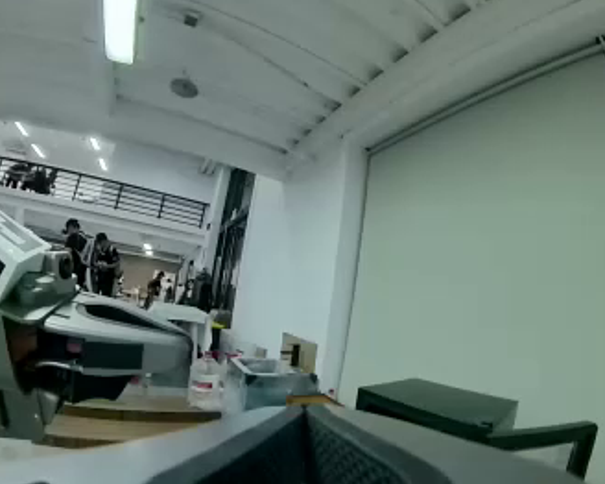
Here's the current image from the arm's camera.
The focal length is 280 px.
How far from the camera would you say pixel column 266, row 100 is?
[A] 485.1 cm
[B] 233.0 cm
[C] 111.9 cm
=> B
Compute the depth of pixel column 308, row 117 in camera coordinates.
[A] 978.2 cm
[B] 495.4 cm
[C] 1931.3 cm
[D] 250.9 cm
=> D
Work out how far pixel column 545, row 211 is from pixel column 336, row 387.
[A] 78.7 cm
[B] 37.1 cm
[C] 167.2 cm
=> C
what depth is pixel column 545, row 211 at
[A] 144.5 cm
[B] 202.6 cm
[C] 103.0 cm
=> C
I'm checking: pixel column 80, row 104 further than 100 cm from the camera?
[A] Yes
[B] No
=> A
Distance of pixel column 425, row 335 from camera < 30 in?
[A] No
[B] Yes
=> A
